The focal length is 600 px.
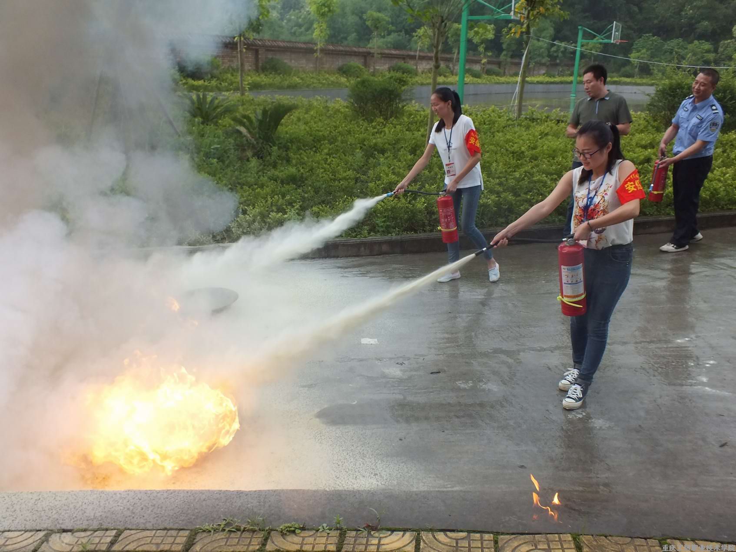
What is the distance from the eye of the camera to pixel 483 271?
6.54 metres

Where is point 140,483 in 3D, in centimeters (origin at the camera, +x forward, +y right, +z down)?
(311, -117, 107)

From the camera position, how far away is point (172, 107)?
224 inches

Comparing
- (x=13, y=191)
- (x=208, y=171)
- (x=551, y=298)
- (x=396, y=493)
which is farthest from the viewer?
(x=208, y=171)

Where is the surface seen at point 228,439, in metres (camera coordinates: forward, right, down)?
(3.40, -0.79, 0.92)

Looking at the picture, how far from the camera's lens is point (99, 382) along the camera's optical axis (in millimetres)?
3566

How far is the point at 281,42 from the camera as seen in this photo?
30.7 m

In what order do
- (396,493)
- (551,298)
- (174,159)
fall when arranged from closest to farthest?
(396,493)
(551,298)
(174,159)

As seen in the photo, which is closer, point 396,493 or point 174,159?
point 396,493

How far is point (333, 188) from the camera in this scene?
27.6 ft

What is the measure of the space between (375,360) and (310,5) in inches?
1230

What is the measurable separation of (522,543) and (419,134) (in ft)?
32.7

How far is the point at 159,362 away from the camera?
3.81m

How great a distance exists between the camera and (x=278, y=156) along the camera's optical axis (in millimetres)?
10023

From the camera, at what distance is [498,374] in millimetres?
4176

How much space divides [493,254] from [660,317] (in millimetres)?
2258

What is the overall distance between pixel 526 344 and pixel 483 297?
3.66 feet

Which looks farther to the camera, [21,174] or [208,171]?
[208,171]

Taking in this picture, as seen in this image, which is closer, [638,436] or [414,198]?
[638,436]

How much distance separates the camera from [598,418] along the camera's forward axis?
3.60m

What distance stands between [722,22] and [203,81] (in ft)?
128

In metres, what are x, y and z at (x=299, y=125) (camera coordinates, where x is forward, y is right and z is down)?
(12.29, -1.40, -3.07)

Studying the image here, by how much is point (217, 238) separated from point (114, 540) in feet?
16.7
